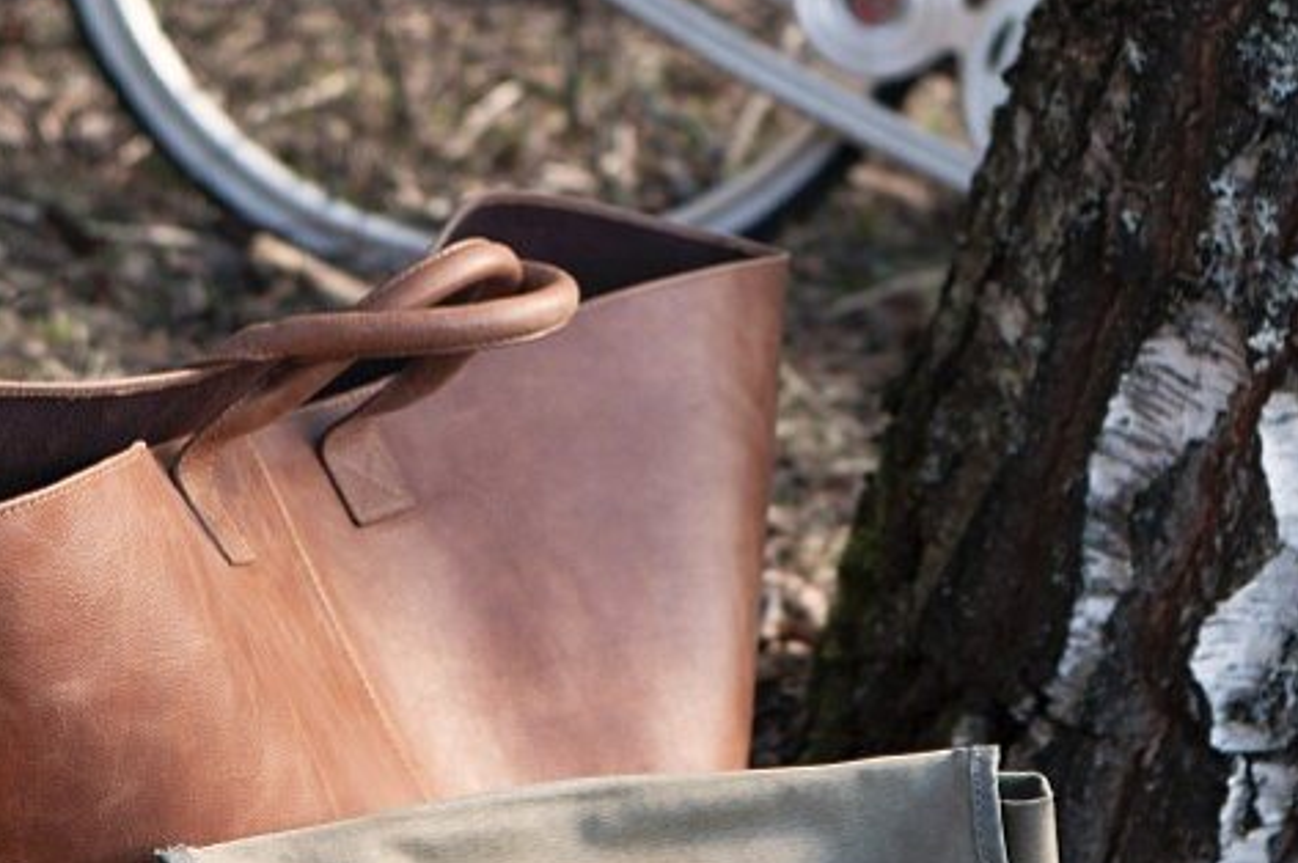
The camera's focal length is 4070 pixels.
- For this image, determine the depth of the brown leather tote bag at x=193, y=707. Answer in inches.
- ~61.8 inches
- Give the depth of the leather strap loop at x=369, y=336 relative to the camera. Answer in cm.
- ~161.8 centimetres
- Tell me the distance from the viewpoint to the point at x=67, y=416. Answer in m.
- ~1.645 metres
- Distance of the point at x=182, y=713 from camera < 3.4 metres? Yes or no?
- Yes
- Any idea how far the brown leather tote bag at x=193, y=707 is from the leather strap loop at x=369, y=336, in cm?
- ~16.3 centimetres
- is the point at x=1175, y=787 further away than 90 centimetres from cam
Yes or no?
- Yes
